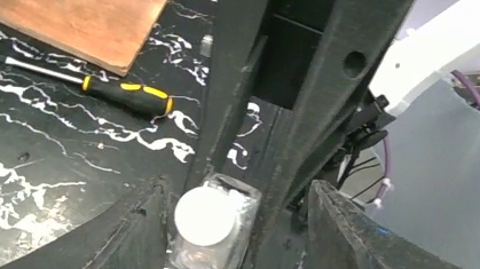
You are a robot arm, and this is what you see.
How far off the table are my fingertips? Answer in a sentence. The tips are 0.381 m up.
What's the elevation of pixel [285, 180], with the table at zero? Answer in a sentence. Its height is 0.364 m.
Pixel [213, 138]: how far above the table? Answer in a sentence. It's 0.360 m up.
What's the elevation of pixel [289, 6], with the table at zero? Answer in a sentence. It's 0.383 m up.
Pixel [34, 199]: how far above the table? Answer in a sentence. Its height is 0.000 m.
